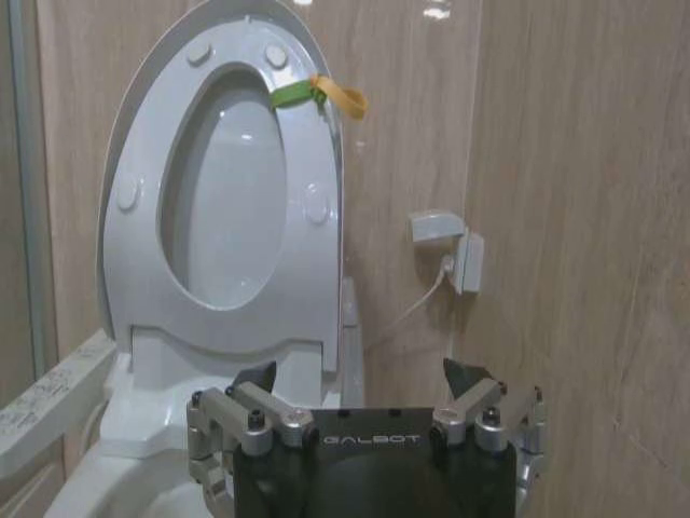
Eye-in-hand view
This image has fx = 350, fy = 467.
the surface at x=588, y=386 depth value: 44.3 cm
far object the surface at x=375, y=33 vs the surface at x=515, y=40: the surface at x=375, y=33
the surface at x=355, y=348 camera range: 71.6 cm
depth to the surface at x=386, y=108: 85.3 cm
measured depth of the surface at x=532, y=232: 60.3 cm
